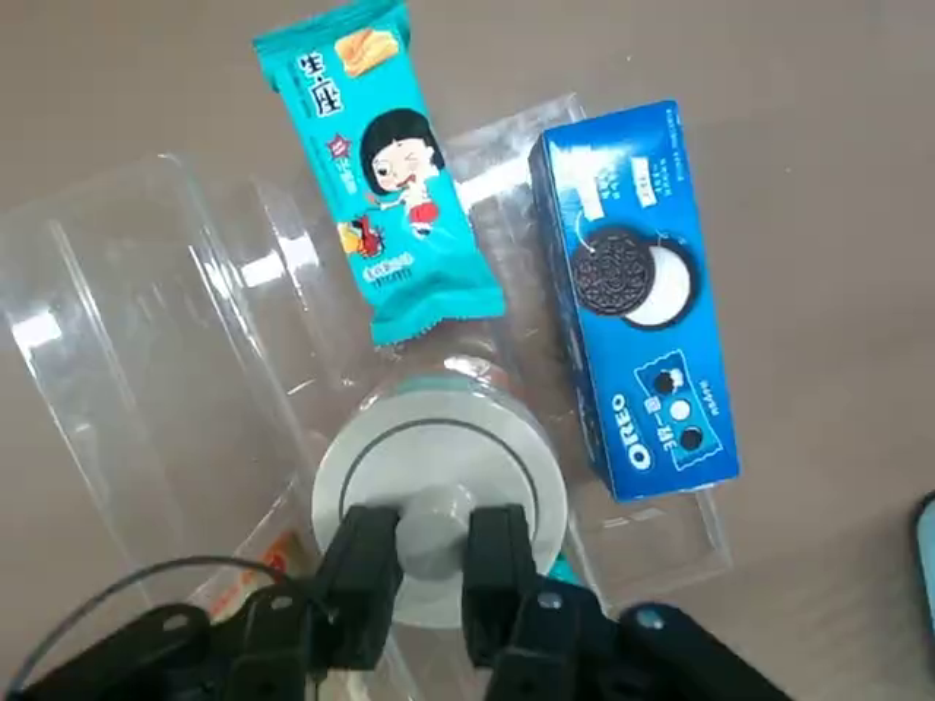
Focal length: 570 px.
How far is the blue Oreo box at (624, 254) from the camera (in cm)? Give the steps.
Real size ≈ 17.3 cm
Endpoints: (599, 116), (667, 491)
Size in the image = √((667 − 599)² + (491 − 116)²) = 381 px
Distance from the camera = focal length × real size ÷ size in the image = 570 × 17.3 ÷ 381 = 25.9 cm
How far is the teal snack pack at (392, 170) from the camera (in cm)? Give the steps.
Real size ≈ 4.6 cm
Endpoints: (323, 194), (442, 154)
Size in the image = √((442 − 323)² + (194 − 154)²) = 126 px
Distance from the camera = focal length × real size ÷ size in the image = 570 × 4.6 ÷ 126 = 20.8 cm
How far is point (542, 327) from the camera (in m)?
0.338
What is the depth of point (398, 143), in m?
0.202
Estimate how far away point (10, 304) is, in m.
0.327
